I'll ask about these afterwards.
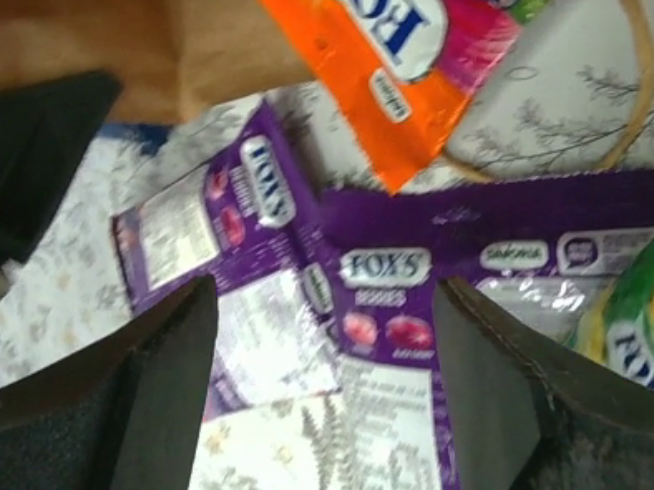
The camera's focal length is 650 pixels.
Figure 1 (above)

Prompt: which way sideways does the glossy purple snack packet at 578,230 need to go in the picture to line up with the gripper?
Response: left

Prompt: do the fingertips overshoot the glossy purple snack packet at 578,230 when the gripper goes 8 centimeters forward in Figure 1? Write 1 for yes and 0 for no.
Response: 1

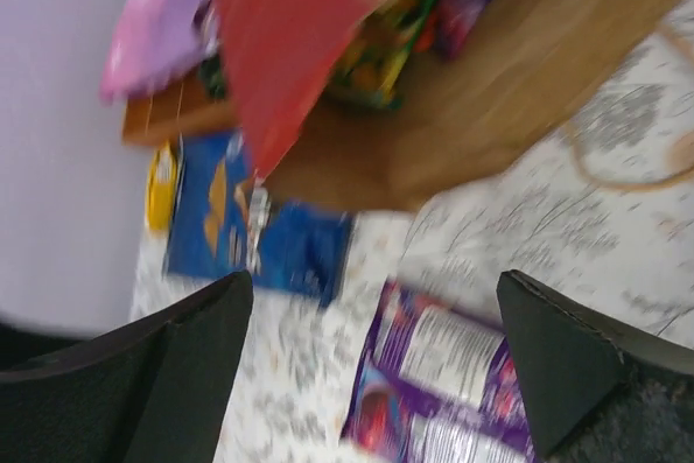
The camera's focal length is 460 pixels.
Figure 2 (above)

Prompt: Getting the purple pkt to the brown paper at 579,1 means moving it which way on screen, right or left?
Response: right

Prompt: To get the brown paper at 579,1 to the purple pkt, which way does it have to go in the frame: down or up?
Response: down

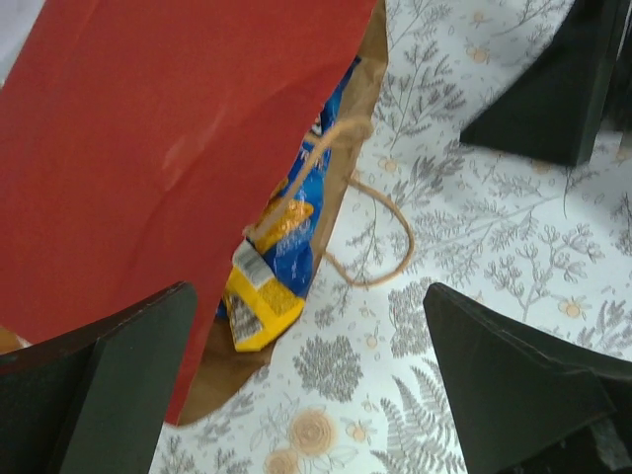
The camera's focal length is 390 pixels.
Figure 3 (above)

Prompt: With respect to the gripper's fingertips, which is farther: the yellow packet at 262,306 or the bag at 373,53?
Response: the bag

